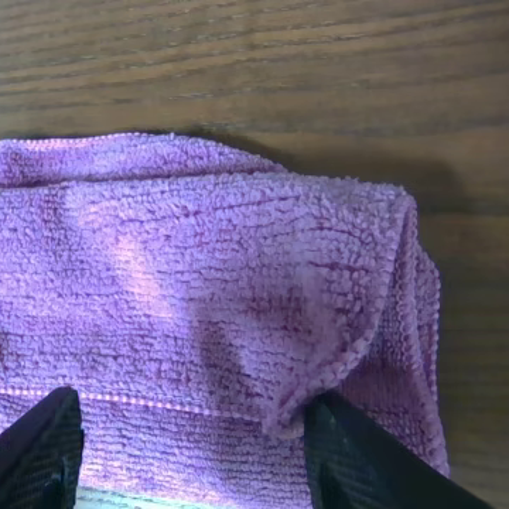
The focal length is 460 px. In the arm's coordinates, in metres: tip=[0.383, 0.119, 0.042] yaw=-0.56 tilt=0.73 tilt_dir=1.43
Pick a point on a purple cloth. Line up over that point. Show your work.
Purple cloth: at (132, 267)
Where the gripper would land: (220, 408)
Gap right in the image ~ -0.025 m
Gap up in the image ~ 0.038 m
Image right, in the arm's axes = (cos(yaw), sin(yaw)) = (cos(-0.56), sin(-0.56)) = (0.847, -0.531)
Image up, in the arm's axes = (-sin(yaw), cos(yaw)) = (0.531, 0.847)
Move = gap right * image right + gap up * image up = -0.025 * (0.847, -0.531) + 0.038 * (0.531, 0.847) = (-0.001, 0.045) m
New position = tip + move = (0.383, 0.119) + (-0.001, 0.045) = (0.382, 0.164) m
Length of the move = sqrt((-0.001)**2 + 0.045**2) = 0.045 m
Lined up before moving (within 0.02 m)? 0.045 >= 0.02, so no
